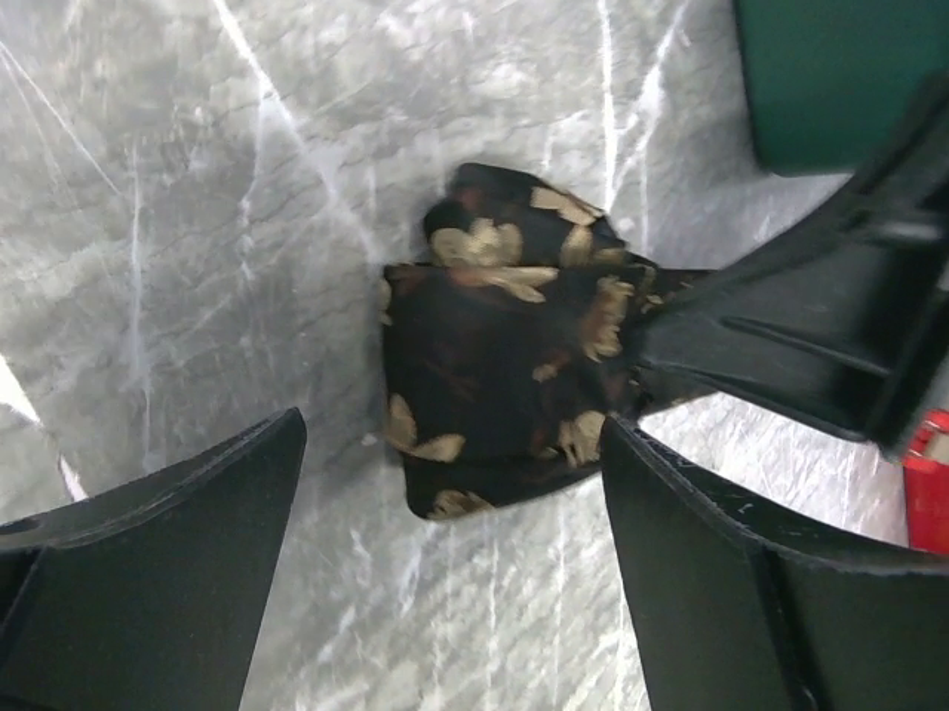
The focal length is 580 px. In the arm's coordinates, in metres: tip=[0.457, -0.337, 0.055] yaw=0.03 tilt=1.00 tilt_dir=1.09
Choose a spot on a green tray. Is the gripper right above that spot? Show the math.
Green tray: pixel (835, 67)
Where the gripper would land: (444, 426)
Gap right in the picture: about 0.175 m
Gap up in the picture: about 0.132 m
Picture right, in the arm's axes = (cos(yaw), sin(yaw)) = (cos(0.03), sin(0.03)) = (1.000, 0.030)
Picture up, in the arm's axes = (-sin(yaw), cos(yaw)) = (-0.030, 1.000)
Move = gap right * picture right + gap up * picture up = 0.175 * (1.000, 0.030) + 0.132 * (-0.030, 1.000) = (0.171, 0.137) m
Goal = tip + move = (0.457, -0.337) + (0.171, 0.137) = (0.628, -0.200) m
Distance to move = sqrt(0.171^2 + 0.137^2) = 0.219 m
Lined up (within 0.02 m)? 0.219 >= 0.02, so no
